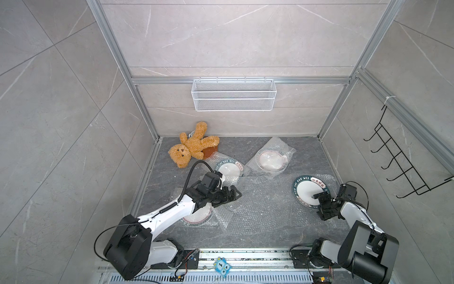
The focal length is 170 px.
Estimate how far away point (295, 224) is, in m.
0.852
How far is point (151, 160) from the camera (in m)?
1.150
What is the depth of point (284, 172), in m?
1.028
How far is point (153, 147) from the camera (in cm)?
123.5
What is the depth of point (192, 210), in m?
0.585
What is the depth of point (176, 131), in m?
1.235
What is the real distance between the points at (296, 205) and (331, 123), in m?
0.624
